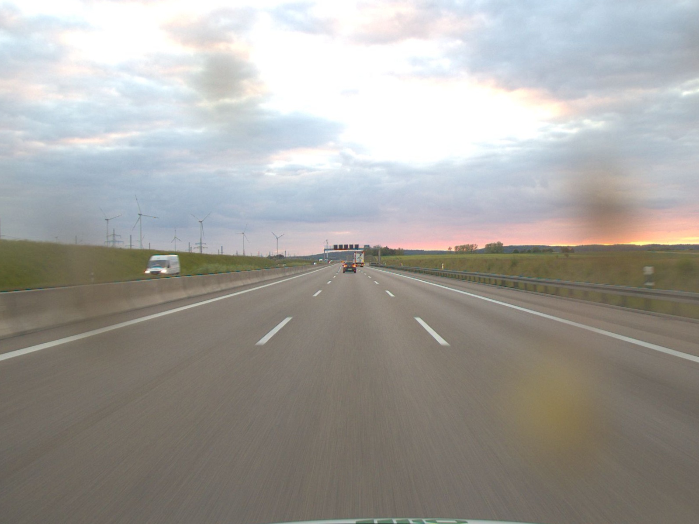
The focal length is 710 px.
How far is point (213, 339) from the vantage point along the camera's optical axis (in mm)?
13757

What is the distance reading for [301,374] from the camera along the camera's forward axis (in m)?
9.56

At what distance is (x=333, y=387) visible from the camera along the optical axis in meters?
8.60

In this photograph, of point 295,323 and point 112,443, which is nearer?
point 112,443

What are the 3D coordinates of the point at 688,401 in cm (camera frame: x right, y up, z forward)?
(378, -149, 775)

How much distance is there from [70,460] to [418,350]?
7.52 meters

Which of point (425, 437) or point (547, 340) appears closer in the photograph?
point (425, 437)

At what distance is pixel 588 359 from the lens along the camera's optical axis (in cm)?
1122

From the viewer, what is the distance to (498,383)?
894 cm

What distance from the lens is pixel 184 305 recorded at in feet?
77.3

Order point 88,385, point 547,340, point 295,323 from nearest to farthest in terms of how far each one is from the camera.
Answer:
point 88,385, point 547,340, point 295,323

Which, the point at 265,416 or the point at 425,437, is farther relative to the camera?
the point at 265,416

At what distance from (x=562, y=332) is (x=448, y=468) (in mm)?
10856

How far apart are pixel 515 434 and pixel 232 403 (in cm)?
303

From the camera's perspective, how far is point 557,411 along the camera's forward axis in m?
7.20

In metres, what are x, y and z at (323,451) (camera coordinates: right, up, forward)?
(-0.21, -1.44, 5.64)

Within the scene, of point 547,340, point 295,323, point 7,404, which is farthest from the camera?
point 295,323

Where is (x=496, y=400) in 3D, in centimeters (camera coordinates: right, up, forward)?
(164, -148, 786)

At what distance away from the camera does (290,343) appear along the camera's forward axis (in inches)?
521

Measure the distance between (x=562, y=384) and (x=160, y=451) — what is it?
209 inches

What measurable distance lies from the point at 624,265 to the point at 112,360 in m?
26.5

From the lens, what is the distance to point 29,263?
217ft

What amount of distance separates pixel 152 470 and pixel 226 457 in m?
0.57
